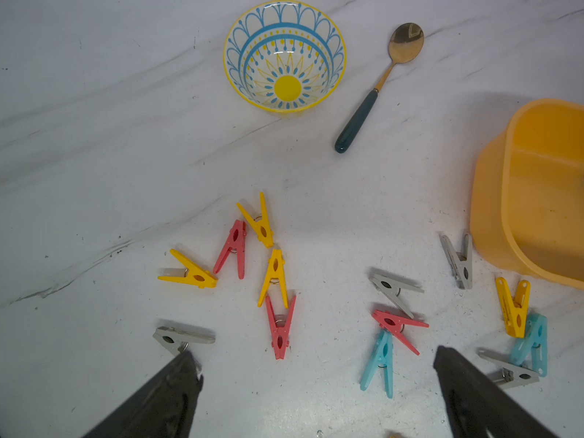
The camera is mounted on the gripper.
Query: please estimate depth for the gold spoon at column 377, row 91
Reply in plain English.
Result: The depth of the gold spoon at column 377, row 91 is 28.2 cm.
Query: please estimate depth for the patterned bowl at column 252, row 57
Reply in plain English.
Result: The depth of the patterned bowl at column 252, row 57 is 27.1 cm.
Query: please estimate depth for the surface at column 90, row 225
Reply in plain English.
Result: The depth of the surface at column 90, row 225 is 26.8 cm.
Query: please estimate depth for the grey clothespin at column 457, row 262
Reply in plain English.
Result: The depth of the grey clothespin at column 457, row 262 is 24.5 cm.
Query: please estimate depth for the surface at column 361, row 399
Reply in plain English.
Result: The depth of the surface at column 361, row 399 is 23.5 cm.
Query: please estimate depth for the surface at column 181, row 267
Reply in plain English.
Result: The depth of the surface at column 181, row 267 is 25.9 cm.
